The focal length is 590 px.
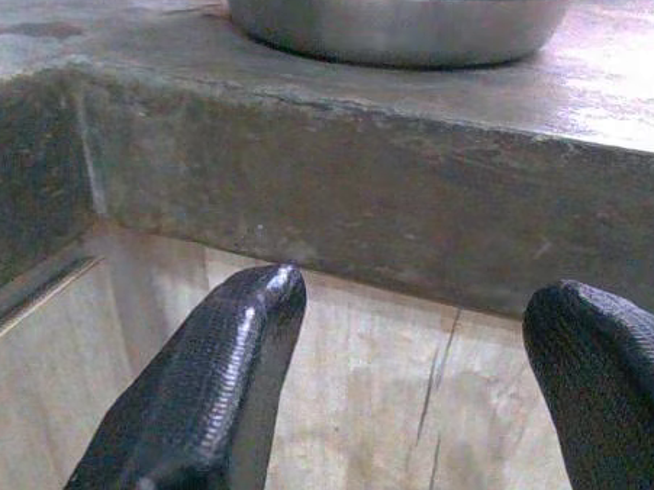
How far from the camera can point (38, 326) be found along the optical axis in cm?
27.1

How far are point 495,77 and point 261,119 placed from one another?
10.2cm

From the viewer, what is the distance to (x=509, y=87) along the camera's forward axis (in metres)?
0.23

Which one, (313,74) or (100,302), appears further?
(100,302)

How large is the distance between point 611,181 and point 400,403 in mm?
167

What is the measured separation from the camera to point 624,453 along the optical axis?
0.07 meters

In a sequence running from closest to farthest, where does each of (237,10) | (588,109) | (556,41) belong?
(588,109)
(237,10)
(556,41)

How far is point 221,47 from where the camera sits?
267mm

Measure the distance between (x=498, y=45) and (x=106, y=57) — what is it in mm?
165

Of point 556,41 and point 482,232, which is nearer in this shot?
point 482,232

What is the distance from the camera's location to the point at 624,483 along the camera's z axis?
2.67 inches

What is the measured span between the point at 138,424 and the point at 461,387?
24.2 cm

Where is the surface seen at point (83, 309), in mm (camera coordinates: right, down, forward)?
(-118, 31, 296)

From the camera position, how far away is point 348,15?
0.22 metres

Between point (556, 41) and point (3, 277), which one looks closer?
point (3, 277)

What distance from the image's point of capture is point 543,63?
0.27 m

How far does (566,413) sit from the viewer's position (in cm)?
8.5

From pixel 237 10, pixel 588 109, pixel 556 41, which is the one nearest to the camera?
pixel 588 109

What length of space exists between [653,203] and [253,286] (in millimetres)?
154

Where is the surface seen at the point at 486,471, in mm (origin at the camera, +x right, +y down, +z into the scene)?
(87, 123, 313)

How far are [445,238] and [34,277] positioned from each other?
0.18m

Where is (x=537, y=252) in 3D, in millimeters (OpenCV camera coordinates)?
(78, 3, 211)

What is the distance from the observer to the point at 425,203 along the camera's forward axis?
8.53 inches
